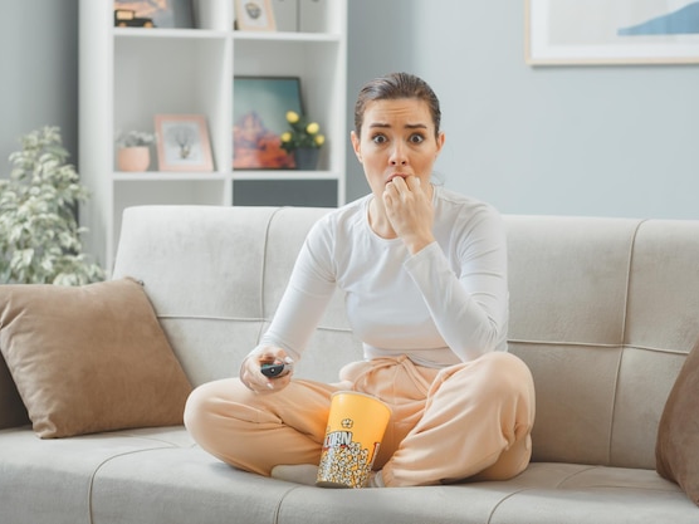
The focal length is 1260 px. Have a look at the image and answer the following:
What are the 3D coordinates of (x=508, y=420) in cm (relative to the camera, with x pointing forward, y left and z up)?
(215, -27, -27)

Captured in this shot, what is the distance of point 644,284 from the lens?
8.14ft

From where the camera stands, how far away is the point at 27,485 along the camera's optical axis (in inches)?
95.8

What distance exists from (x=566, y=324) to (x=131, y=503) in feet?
3.03

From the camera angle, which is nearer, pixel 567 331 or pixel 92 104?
pixel 567 331

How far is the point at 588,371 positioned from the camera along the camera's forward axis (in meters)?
2.50

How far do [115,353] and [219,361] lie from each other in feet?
0.81

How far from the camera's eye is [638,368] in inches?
96.9

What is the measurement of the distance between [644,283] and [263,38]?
87.7 inches

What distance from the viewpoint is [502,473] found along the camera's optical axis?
228 cm

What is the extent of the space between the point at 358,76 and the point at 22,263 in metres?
1.52

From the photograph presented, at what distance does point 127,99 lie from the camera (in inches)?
173

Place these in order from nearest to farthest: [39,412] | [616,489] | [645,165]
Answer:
[616,489], [39,412], [645,165]

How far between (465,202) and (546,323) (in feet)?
1.10

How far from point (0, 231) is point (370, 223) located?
183 centimetres

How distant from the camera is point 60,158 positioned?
429 cm

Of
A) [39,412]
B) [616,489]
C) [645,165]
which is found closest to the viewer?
[616,489]

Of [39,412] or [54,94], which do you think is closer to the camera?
[39,412]

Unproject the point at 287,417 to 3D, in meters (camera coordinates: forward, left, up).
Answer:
(2.32, 0.12, -0.29)

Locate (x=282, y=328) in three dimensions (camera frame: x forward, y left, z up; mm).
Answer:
(2466, 132, -131)

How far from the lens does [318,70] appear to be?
462cm

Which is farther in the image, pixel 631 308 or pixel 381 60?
pixel 381 60

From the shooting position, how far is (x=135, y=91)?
4414 millimetres
